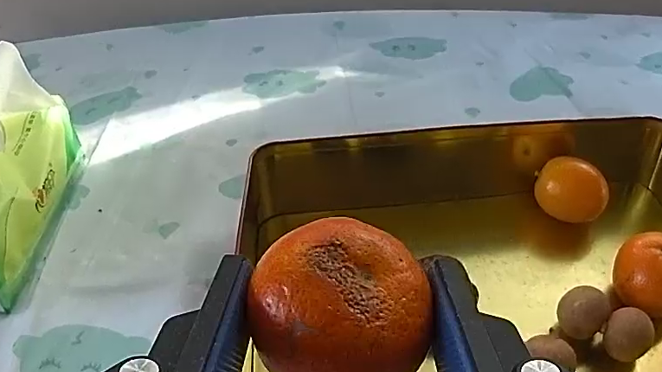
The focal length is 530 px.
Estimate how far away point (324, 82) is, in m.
0.41
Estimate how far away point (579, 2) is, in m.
0.63
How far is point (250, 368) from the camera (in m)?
0.20
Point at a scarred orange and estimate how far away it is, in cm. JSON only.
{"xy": [340, 307], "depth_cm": 9.8}
